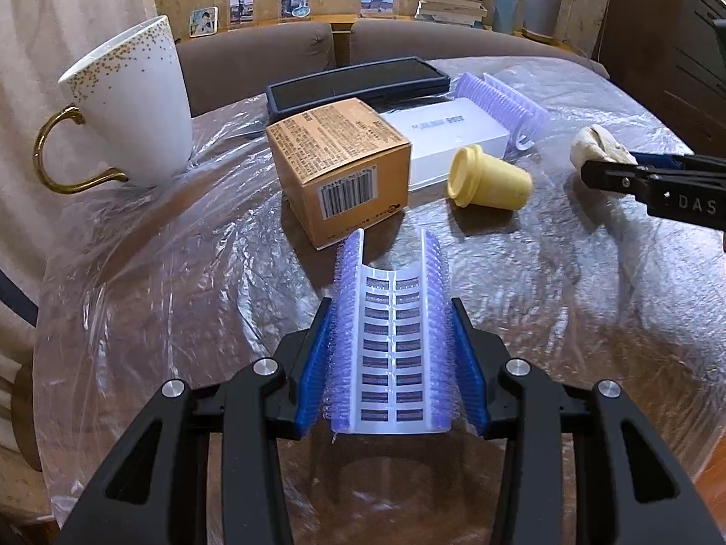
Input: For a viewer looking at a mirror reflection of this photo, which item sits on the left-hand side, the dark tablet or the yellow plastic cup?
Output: the yellow plastic cup
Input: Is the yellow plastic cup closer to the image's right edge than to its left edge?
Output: yes
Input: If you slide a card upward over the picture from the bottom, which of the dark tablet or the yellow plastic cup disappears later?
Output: the dark tablet
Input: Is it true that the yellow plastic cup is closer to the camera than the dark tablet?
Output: yes
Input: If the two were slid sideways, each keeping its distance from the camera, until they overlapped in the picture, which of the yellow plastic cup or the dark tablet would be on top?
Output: the yellow plastic cup
